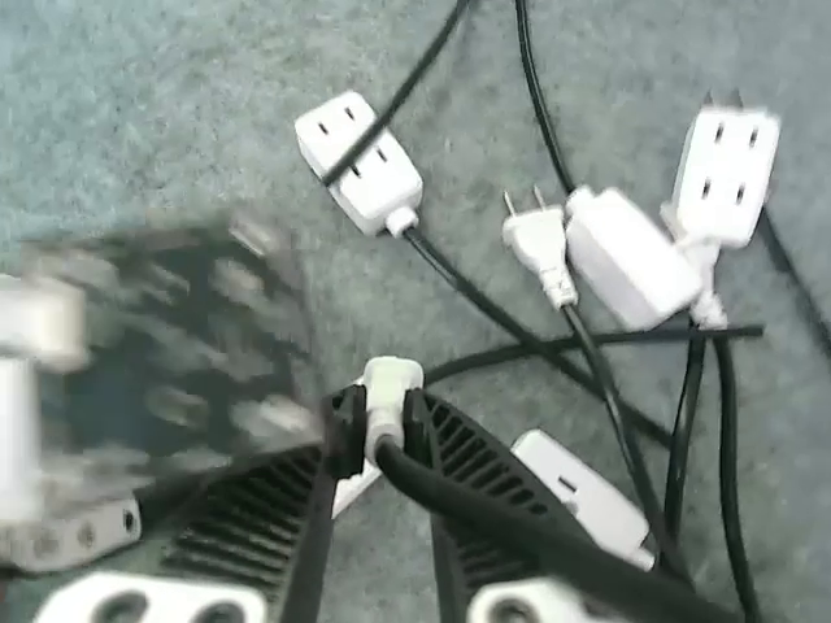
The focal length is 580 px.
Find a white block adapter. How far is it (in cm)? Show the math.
Location: (629, 258)
Edges: (570, 198), (674, 312)
Span in the image = sqrt((674 - 570)**2 + (312 - 198)**2) = 154 px
Actual span ~ 5.5 cm
Distance from the camera = focal length * actual span / span in the image = 580 * 5.5 / 154 = 20.7 cm
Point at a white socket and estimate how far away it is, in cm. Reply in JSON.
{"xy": [357, 162], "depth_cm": 21.4}
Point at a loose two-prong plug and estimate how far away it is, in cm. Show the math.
Location: (535, 240)
Edges: (515, 254), (565, 245)
Span in the image = sqrt((565 - 515)**2 + (254 - 245)**2) = 51 px
Actual span ~ 1.9 cm
Distance from the camera = focal length * actual span / span in the image = 580 * 1.9 / 51 = 21.6 cm
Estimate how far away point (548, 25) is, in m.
0.260
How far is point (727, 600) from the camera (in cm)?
20.1
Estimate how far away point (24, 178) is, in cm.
23.1
